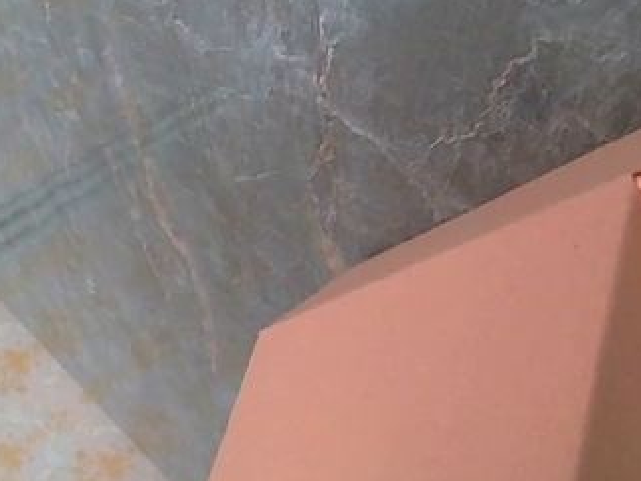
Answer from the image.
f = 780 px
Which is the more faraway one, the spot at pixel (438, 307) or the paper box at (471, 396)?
the spot at pixel (438, 307)

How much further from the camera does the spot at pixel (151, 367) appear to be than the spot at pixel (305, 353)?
13.0 inches

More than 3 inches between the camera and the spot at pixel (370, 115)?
yes

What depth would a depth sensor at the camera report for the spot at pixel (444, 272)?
5.3 inches

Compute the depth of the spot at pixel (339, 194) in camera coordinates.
8.9 inches

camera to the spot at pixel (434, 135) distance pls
7.1 inches

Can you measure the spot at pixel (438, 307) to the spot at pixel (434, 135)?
2.4 inches

